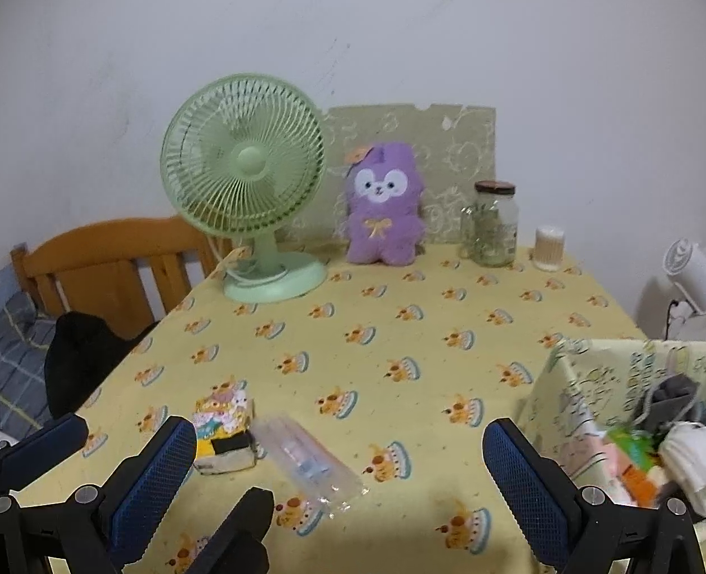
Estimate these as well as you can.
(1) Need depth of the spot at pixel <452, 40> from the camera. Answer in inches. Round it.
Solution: Somewhere near 20in.
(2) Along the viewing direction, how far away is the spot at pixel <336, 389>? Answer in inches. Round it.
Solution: I'd say 13in.
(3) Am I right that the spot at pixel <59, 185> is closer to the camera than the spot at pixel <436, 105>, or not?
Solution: No.
